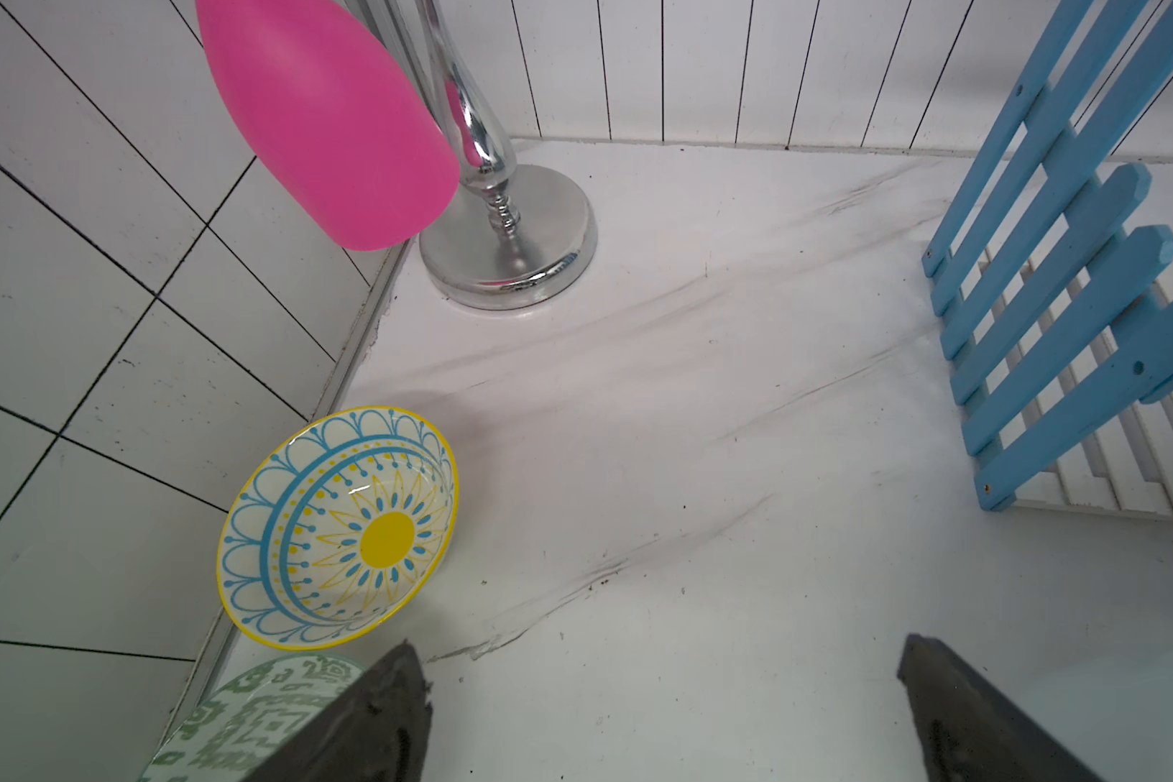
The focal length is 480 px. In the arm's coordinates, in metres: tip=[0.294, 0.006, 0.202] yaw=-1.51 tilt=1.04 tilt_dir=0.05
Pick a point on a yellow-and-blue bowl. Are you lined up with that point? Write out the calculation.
Yellow-and-blue bowl: at (340, 532)
Going straight down, the gripper lands at: (645, 695)
Offset right in the picture ~ -0.190 m
Offset up in the picture ~ 0.080 m
Picture right, in the arm's axes = (cos(yaw), sin(yaw)) = (cos(-1.51), sin(-1.51)) = (0.061, -0.998)
Picture up, in the arm's axes = (-sin(yaw), cos(yaw)) = (0.998, 0.061)
Move = offset right * picture right + offset up * picture up = -0.190 * (0.061, -0.998) + 0.080 * (0.998, 0.061) = (0.068, 0.195) m
Goal = tip + move = (0.294, 0.006) + (0.068, 0.195) = (0.362, 0.201) m
Distance to move = sqrt(0.068**2 + 0.195**2) = 0.207 m
Lined up (within 0.02 m)? 0.207 >= 0.02, so no
